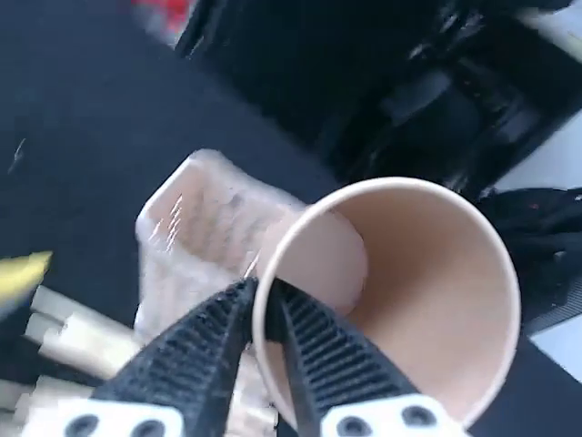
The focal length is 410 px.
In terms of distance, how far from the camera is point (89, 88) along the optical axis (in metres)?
0.46

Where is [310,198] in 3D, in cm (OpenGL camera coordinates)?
(2.9, 1.6, -47.6)

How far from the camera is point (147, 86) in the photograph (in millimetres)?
491

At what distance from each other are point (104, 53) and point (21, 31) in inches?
3.62

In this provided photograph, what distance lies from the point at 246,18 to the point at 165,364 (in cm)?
70.1

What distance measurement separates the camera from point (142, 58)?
20.15 inches

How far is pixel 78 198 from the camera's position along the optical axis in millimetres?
395

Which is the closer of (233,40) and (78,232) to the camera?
(78,232)

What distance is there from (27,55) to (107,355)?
13.70 inches

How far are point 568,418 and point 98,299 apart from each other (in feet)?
1.64

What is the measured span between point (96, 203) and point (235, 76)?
1.440 ft

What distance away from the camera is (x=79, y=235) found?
0.38 m

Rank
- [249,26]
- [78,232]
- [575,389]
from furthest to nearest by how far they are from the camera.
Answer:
[249,26]
[575,389]
[78,232]

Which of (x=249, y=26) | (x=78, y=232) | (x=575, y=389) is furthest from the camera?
(x=249, y=26)

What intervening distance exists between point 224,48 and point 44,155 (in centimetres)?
40.8

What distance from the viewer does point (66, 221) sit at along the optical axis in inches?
14.99

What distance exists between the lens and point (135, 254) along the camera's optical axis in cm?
38.5

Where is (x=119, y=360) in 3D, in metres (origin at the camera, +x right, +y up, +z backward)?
(-0.135, -0.120, -0.337)

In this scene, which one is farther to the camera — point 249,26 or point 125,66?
point 249,26

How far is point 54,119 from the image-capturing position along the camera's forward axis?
0.43m

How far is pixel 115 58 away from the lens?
0.50 m

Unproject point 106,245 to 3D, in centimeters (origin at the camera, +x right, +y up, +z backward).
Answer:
(-16.4, -3.0, -38.1)

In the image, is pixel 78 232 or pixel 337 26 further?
pixel 337 26
